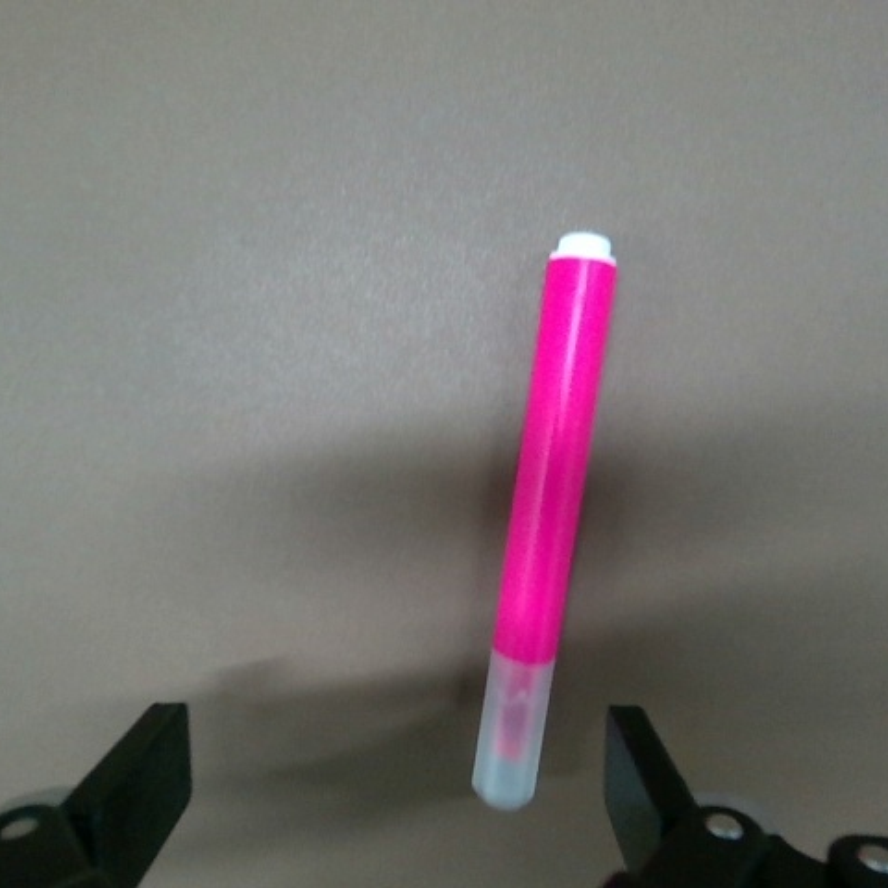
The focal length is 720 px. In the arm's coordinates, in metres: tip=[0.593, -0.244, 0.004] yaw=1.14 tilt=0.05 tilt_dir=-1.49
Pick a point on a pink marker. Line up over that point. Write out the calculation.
Pink marker: at (579, 272)
Where the gripper would land: (403, 701)
Error right in the picture ≈ 0.040 m
Error up in the picture ≈ 0.099 m
Picture right, in the arm's axes = (cos(yaw), sin(yaw)) = (cos(1.14), sin(1.14)) = (0.418, 0.909)
Picture up, in the arm's axes = (-sin(yaw), cos(yaw)) = (-0.909, 0.418)
Move = error right × picture right + error up × picture up = 0.040 × (0.418, 0.909) + 0.099 × (-0.909, 0.418) = (-0.073, 0.078) m
Target = tip + move = (0.593, -0.244) + (-0.073, 0.078) = (0.520, -0.166) m
Length of the move = √((-0.073)² + 0.078²) = 0.107 m
Lined up before the move (within 0.02 m)? 0.107 ≥ 0.02, so no
